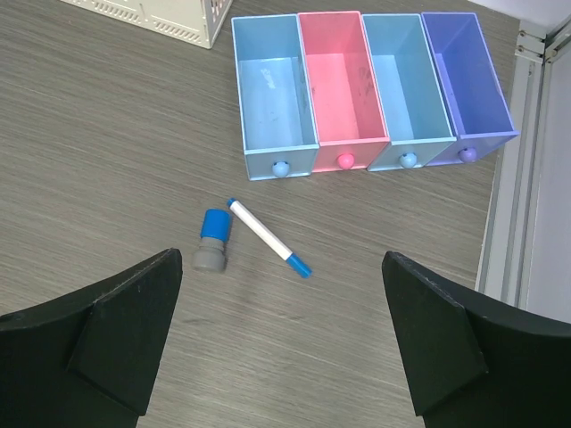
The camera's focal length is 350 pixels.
<question>Please compare point (x=128, y=390) and point (x=7, y=175) and say which is nearer to the camera.</question>
<answer>point (x=128, y=390)</answer>
<question>How far is it from point (x=249, y=132) over to point (x=168, y=163) in centimeters? Leave out the unit.</question>
<answer>10.2</answer>
<question>Point (x=128, y=390) is how far from point (x=68, y=283) in centimeters? Leave out the unit.</question>
<answer>31.8</answer>
<question>Could you estimate how far point (x=249, y=132) is from the camera in centimeters? Leave out the unit.</question>
<answer>42.4</answer>
<question>Which object, point (x=475, y=300) or point (x=68, y=283), has more distance to the camera?</question>
<answer>point (x=68, y=283)</answer>
<question>Give the 3D distance separating point (x=7, y=175) and point (x=475, y=300). [centimeters] Leave out the unit.</question>
<answer>46.5</answer>
